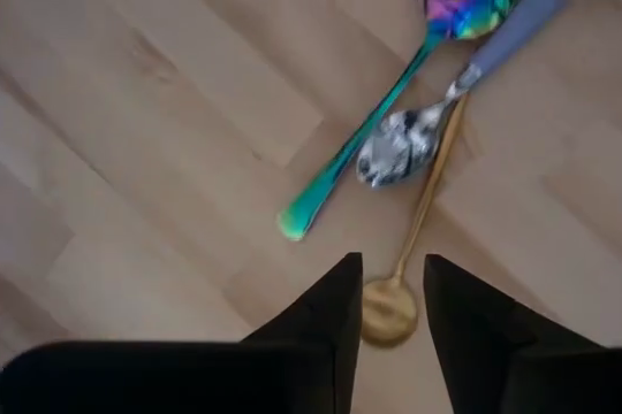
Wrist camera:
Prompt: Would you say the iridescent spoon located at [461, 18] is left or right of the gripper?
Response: Easy: right.

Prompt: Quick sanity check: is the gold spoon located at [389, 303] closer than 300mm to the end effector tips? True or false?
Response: true

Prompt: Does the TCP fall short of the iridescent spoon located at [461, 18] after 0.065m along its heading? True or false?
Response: true

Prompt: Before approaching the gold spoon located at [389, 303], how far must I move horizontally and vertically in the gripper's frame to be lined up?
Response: In gripper coordinates, pointing the fingers straight at the gold spoon located at [389, 303] calls for a shift of 4mm to the right and 67mm down.

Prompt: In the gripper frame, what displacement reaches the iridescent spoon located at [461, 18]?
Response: The gripper should go 37mm to the right, 82mm up and 109mm forward.

